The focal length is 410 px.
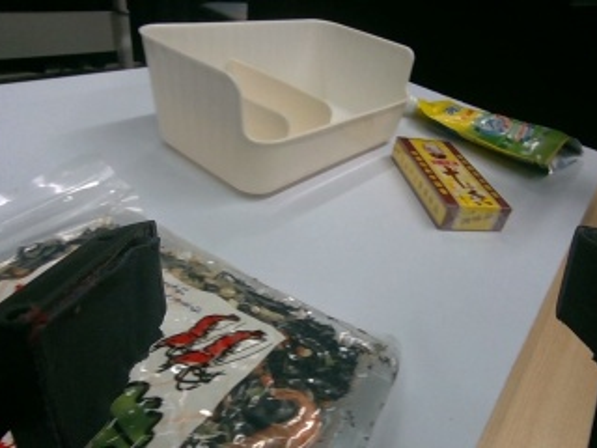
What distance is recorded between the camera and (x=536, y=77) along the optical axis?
746 mm

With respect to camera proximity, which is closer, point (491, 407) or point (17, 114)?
point (491, 407)

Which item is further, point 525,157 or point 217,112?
point 525,157

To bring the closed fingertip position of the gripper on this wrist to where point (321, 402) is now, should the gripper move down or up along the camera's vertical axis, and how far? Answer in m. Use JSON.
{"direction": "down", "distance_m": 0.061}

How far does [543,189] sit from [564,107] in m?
0.430

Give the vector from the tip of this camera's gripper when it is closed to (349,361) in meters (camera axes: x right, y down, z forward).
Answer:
(0.006, 0.053, 0.065)

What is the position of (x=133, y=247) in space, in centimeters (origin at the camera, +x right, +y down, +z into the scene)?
(-3.1, 0.4, 7.8)

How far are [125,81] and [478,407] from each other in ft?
1.536

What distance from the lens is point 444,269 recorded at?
27.5 cm

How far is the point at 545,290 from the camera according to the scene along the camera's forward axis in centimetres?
27.2

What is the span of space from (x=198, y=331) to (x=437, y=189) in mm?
223

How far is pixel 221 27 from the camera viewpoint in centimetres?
36.3

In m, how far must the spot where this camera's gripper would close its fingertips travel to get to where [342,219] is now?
0.195

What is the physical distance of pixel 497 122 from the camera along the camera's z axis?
451 millimetres

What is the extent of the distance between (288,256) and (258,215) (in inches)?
1.88

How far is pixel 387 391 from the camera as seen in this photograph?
17.5 cm

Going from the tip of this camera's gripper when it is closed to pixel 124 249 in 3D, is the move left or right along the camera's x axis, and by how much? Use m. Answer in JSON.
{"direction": "left", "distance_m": 0.049}

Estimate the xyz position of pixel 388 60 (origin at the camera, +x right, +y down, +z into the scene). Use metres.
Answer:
(0.095, -0.170, 0.417)

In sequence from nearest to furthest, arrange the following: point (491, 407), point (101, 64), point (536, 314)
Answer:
point (491, 407) → point (536, 314) → point (101, 64)

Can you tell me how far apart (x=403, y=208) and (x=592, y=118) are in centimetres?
57.7

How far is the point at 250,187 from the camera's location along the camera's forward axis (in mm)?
306

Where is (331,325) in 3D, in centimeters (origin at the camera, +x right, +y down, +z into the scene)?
(1.6, 4.9, 19.5)

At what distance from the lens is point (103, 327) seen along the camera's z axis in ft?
0.224

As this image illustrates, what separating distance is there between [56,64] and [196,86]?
2.119 metres

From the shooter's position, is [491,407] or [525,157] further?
[525,157]

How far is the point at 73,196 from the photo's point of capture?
0.285 m

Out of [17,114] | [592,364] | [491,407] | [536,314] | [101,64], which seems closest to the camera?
[491,407]
